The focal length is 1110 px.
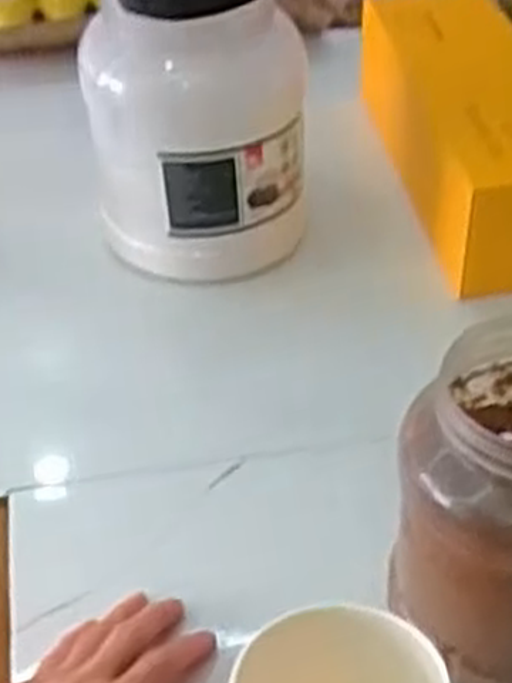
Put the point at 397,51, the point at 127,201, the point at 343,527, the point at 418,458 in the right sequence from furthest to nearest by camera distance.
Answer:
the point at 397,51 → the point at 127,201 → the point at 343,527 → the point at 418,458

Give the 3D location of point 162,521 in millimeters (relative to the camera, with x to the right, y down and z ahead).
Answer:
(-62, 120, 739)

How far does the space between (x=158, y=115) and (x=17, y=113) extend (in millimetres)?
384

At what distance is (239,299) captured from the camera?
0.87 metres

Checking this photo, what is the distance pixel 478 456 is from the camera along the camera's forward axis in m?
0.50

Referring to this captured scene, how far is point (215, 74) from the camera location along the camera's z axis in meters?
0.79

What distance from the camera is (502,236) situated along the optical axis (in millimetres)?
827

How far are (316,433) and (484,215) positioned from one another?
0.689 feet

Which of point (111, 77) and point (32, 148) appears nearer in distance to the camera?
point (111, 77)

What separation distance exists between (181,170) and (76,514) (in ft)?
0.83

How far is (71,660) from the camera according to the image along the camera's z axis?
1.874 ft

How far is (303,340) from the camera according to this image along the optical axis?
2.731 feet

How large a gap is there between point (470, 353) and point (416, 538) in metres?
0.10

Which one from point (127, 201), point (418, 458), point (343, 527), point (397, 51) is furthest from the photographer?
point (397, 51)

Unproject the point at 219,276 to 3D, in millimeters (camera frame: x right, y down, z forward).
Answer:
(-28, -50, 885)

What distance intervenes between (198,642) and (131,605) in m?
0.04

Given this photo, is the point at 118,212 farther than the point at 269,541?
Yes

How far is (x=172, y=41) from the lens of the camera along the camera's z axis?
78.7 centimetres

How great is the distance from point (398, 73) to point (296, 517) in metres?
0.46

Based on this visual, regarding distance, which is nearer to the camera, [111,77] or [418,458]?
[418,458]

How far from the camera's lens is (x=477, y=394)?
60.5 centimetres

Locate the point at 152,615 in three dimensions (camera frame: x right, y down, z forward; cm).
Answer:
(-5.6, 14.9, 60.2)

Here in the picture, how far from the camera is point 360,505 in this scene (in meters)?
0.74
